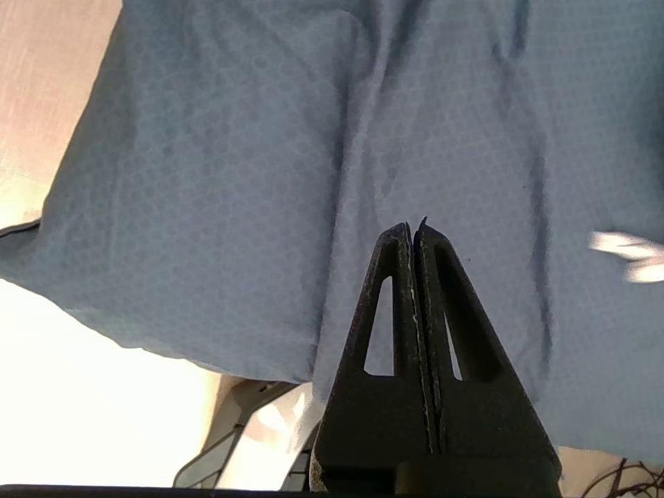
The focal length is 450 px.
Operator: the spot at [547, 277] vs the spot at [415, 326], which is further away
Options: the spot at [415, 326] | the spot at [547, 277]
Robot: the spot at [547, 277]
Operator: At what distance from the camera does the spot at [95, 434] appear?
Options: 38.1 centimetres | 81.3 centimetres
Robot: 81.3 centimetres
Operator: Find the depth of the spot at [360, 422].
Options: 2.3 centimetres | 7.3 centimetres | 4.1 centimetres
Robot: 7.3 centimetres
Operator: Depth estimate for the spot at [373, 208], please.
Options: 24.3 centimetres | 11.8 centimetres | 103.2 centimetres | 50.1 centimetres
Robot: 24.3 centimetres
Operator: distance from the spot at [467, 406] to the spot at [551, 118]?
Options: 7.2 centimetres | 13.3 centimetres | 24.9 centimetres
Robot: 24.9 centimetres
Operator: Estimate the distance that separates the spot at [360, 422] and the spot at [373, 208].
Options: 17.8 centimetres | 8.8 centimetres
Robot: 17.8 centimetres
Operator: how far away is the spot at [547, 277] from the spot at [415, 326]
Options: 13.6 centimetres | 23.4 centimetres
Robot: 23.4 centimetres
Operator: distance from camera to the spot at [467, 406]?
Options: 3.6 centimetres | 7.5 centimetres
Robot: 7.5 centimetres
